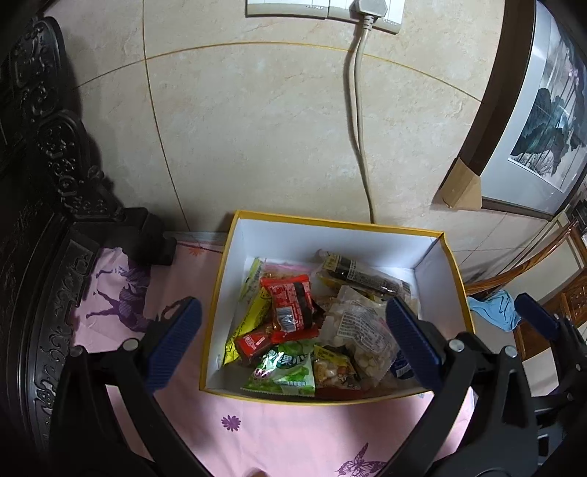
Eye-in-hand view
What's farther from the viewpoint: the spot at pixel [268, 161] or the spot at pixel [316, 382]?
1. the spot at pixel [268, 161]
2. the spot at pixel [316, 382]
1

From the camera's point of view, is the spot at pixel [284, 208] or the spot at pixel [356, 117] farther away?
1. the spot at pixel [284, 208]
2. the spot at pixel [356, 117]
1

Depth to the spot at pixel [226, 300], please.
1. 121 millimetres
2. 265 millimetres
2

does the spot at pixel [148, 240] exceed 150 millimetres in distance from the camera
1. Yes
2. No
1

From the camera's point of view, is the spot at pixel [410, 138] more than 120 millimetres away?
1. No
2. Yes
2

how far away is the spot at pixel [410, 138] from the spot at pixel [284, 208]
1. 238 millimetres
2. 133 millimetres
1

